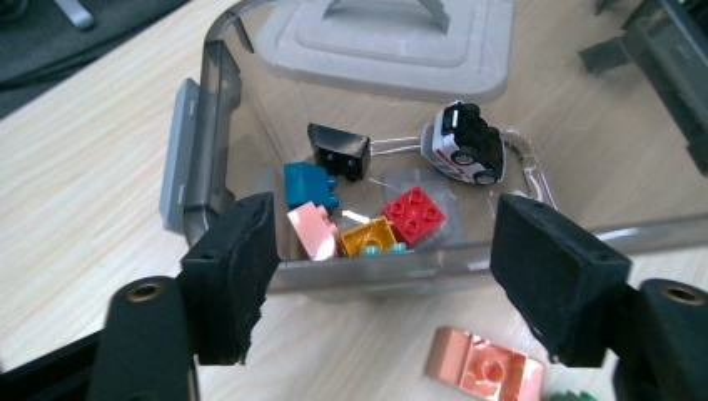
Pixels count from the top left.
1. If a waterline drawn on the image rose steadily from its bottom edge, which of the yellow brick near (373, 236) or the toy car would it reach last?
the toy car
2. In which direction, leftward or rightward from the camera, would a sideways sweep of the toy car bring it into contact with the teal brick near (306, 184)?
leftward
3. If the toy car were shoved sideways into the teal brick near (306, 184), which side of the toy car would take the hit, left or right, as the camera sees it?
left
4. Sweeping a ruler's edge bottom-to-top across the picture, which object does it meet first, the red brick near (413, 214) or the toy car?
the red brick
